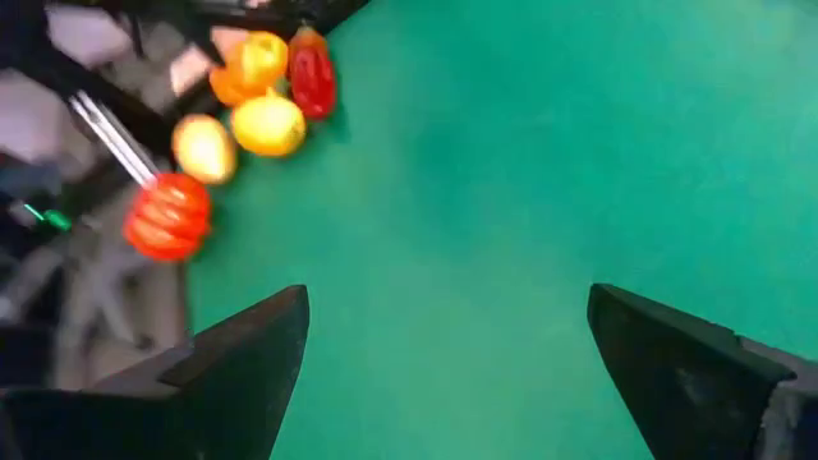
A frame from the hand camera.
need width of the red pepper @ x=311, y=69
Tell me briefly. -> roughly 44 mm
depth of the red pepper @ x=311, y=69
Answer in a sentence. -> It's roughly 419 mm from the lens.
